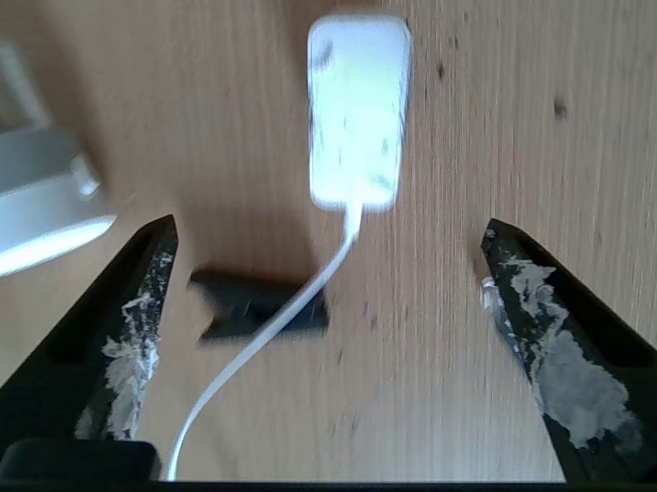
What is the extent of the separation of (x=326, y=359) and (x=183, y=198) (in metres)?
0.105

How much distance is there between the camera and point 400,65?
0.130 metres

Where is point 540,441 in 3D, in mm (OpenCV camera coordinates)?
(100, 93, 217)

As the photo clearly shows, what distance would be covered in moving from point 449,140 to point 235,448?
0.190 metres

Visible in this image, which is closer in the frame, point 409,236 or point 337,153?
point 337,153

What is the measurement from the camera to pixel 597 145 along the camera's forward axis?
18.5 centimetres

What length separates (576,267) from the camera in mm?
197

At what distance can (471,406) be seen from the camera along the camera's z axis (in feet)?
0.709

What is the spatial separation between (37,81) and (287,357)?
184mm

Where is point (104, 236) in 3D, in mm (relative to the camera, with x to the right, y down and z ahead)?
(-115, -5, 219)

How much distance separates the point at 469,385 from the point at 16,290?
24.4cm

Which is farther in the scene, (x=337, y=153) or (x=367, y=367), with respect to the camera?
(x=367, y=367)

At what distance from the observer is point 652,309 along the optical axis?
196 mm

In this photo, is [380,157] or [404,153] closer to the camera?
[380,157]

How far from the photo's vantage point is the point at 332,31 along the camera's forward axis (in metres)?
0.128

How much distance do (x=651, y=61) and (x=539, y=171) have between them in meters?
0.053

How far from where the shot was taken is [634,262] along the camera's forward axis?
19.2cm

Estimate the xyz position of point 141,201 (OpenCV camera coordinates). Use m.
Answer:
(-0.093, -0.022, 0.213)

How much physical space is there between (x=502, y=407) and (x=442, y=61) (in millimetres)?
158

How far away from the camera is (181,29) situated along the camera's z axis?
195mm

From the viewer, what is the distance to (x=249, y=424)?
23.3cm
